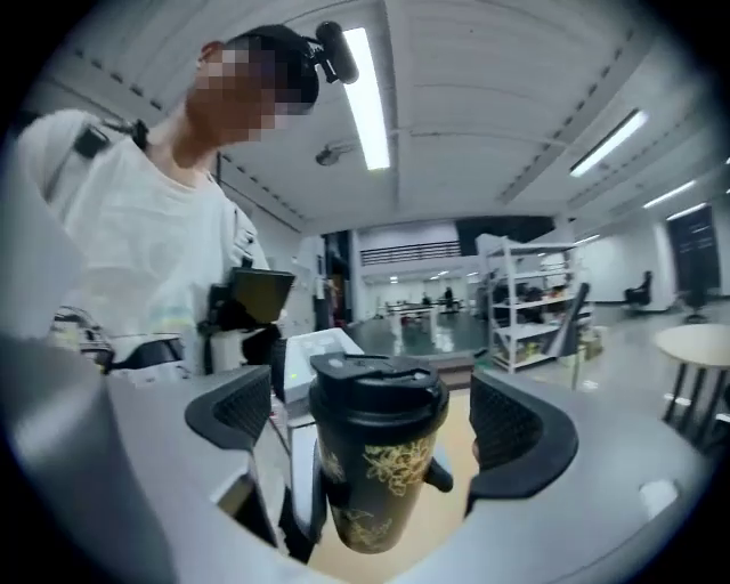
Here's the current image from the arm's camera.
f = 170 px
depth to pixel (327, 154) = 46.2 inches
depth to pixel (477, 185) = 81.8 inches
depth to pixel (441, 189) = 88.5 inches
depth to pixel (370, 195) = 95.1 inches
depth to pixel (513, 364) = 70.1 inches
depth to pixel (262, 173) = 64.1 inches
